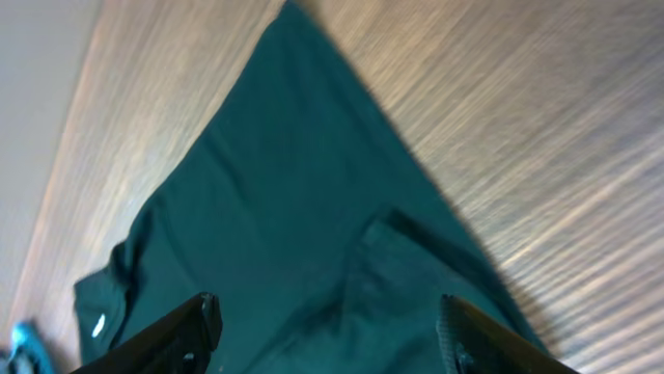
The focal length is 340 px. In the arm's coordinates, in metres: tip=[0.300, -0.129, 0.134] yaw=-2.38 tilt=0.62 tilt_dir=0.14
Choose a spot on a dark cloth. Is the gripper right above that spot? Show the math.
Dark cloth: at (296, 222)
Going straight down, the gripper lands at: (441, 225)
Gap right in the picture ≈ -0.117 m
Gap up in the picture ≈ -0.011 m
Picture right, in the arm's axes = (cos(yaw), sin(yaw)) = (cos(-2.38), sin(-2.38)) = (-0.724, -0.690)
Picture up, in the arm's axes = (-sin(yaw), cos(yaw)) = (0.690, -0.724)
Move = gap right · picture right + gap up · picture up = -0.117 · (-0.724, -0.690) + (-0.011) · (0.690, -0.724) = (0.077, 0.089) m
Goal = tip + move = (0.300, -0.129) + (0.077, 0.089) = (0.377, -0.040) m
Distance to move = √(0.077² + 0.089²) = 0.118 m
Lined up (within 0.02 m)? 0.118 ≥ 0.02, so no
